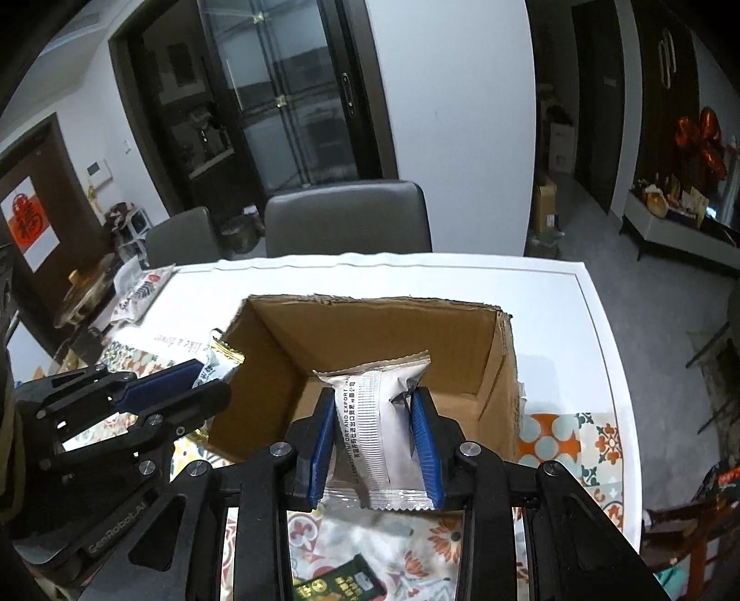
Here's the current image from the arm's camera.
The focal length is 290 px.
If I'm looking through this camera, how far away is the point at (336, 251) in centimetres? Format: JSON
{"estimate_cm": 58.8}
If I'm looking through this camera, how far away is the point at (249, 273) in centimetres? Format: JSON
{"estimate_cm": 57.7}
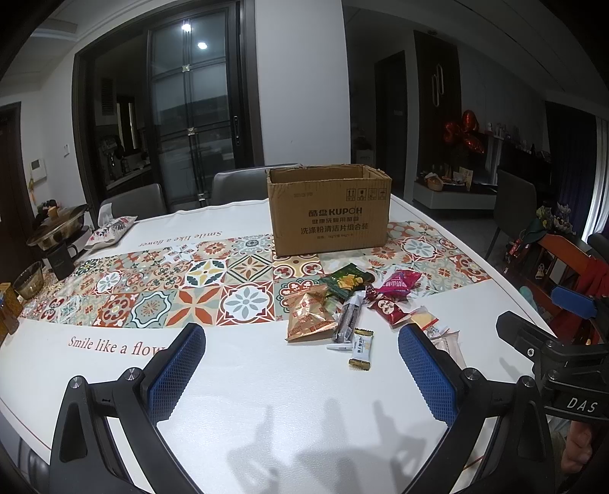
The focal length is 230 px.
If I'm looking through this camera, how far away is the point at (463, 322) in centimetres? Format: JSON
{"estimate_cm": 28.6}
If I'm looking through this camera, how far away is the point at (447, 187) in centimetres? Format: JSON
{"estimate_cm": 211.0}
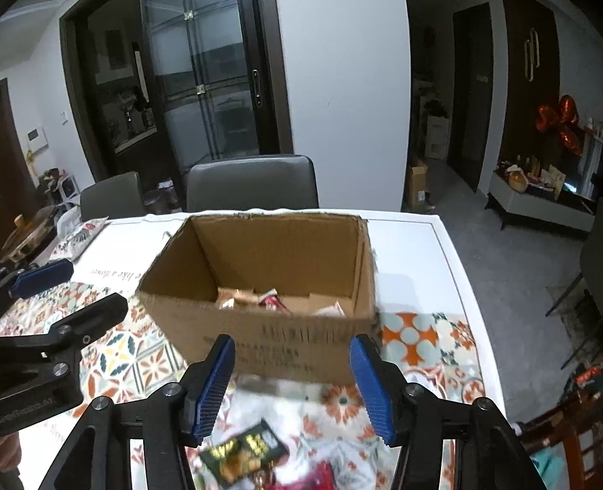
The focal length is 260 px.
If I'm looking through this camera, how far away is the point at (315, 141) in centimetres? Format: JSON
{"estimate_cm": 125.7}
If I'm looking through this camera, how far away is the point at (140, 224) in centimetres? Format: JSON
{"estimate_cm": 66.3}
